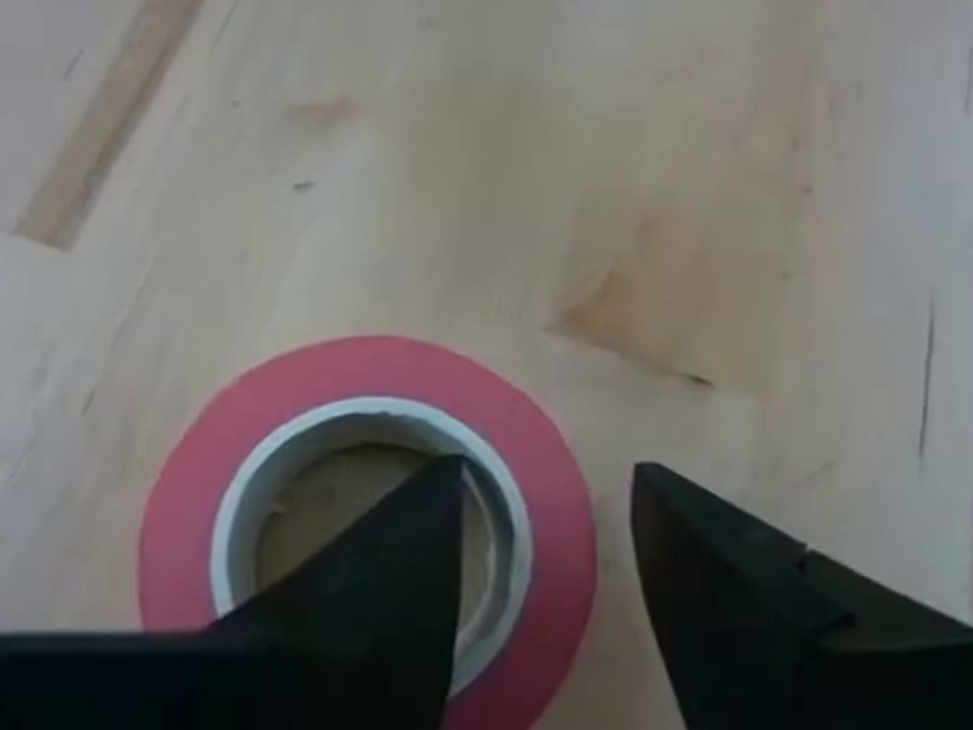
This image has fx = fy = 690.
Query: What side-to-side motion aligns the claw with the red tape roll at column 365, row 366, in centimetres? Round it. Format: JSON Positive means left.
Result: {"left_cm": 3}
